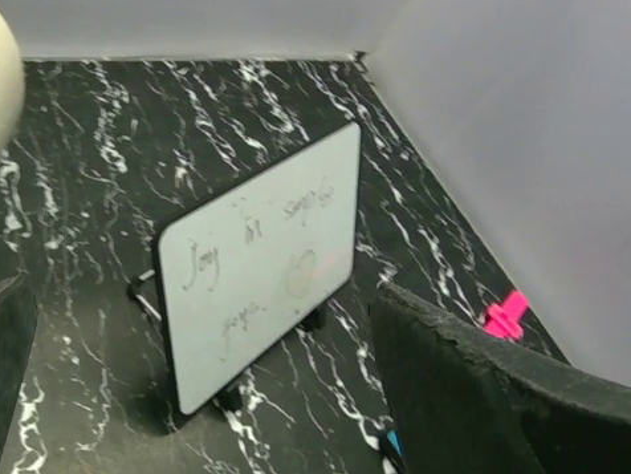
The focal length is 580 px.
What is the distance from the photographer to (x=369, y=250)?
0.81 meters

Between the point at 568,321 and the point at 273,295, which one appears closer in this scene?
the point at 273,295

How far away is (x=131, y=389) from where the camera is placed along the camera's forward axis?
529mm

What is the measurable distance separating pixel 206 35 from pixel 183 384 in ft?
1.89

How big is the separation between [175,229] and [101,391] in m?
0.20

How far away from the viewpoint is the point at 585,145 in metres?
0.87

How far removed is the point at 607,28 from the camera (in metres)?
0.82

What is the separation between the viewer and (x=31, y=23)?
682 millimetres

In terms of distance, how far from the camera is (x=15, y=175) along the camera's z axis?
588 millimetres

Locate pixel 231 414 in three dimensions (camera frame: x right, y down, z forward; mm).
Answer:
(-85, 176, 569)

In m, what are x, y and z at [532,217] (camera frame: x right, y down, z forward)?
(0.319, -0.031, 0.937)

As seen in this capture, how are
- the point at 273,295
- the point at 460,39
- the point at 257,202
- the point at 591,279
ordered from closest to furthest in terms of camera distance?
the point at 257,202 < the point at 273,295 < the point at 591,279 < the point at 460,39

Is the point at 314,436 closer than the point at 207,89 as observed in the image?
Yes

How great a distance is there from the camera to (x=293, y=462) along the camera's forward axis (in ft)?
1.89

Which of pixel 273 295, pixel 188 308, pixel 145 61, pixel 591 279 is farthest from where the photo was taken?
pixel 591 279

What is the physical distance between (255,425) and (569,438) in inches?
21.20

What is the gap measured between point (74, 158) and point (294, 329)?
328 millimetres

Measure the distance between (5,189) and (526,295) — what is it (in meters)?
0.74

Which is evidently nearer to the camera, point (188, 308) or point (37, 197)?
point (188, 308)

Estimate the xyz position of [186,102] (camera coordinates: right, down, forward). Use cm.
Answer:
(-18.4, -19.1, 79.3)

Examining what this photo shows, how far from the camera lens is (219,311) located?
0.51 meters

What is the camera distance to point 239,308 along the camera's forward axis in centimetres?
53.3

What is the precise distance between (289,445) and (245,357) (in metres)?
0.10
